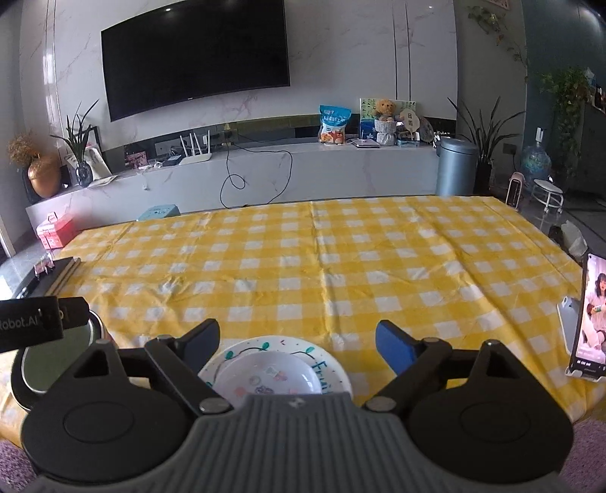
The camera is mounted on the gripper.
Depth to the surface at (164, 106), please. Use inches. Leave out the unit. Answer: 54.1
i need the depth for the surface at (307, 388)
Use inches. Leave out the unit. Answer: 8.8
Need to know if the surface at (143, 285) is further from the camera than the surface at (126, 333). Reply YES or NO. Answer: YES
the surface at (59, 291) vs the surface at (300, 20), which is further away Answer: surface at (300, 20)
How far does the camera sit from the surface at (229, 388), in inches? Leave out the unit. Answer: 9.0
The surface at (300, 20) and the surface at (229, 388): distance, in inches? Leave out the unit. Answer: 69.9
